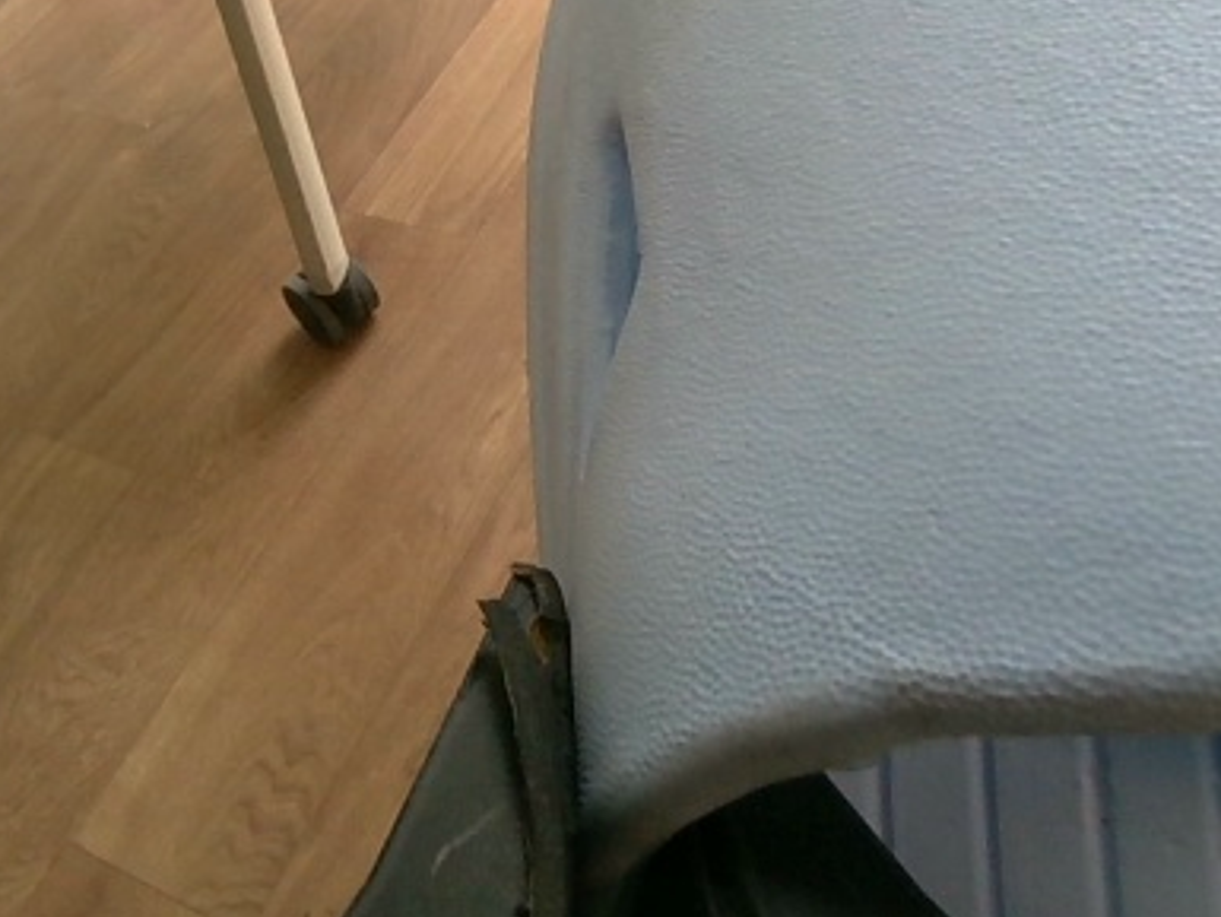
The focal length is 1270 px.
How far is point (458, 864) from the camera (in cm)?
6.4
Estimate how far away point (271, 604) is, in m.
0.662
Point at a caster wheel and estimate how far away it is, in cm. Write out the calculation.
Position in the image: (334, 318)
Opposite edges: (302, 322), (367, 276)
Span in pixels = √((367 - 302)² + (322 - 276)²) = 80 px
True span ≈ 4.7 cm
Distance = focal length × true span / span in pixels = 1270 × 4.7 / 80 = 74.6 cm
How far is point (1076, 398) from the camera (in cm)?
6.0
